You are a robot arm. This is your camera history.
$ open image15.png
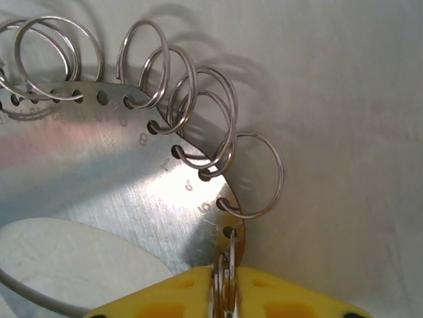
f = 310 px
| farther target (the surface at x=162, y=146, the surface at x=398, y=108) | the surface at x=162, y=146 |
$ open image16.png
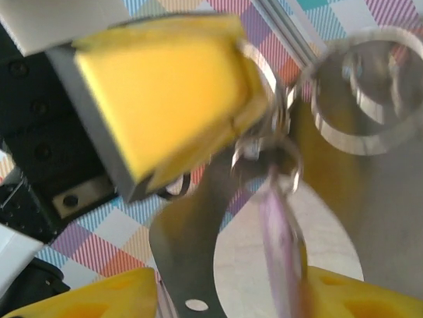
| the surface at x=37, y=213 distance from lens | 23 centimeters |
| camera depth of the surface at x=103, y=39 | 9 centimeters |
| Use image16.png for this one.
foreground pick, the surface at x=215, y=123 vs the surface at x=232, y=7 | the surface at x=215, y=123 |
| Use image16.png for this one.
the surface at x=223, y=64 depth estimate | 6 centimeters |
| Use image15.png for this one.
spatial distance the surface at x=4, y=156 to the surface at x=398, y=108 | 14 centimeters |
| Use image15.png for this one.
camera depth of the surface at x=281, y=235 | 9 centimeters |
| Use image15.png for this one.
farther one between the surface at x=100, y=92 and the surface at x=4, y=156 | the surface at x=4, y=156 |
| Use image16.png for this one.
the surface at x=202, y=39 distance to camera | 6 centimeters |
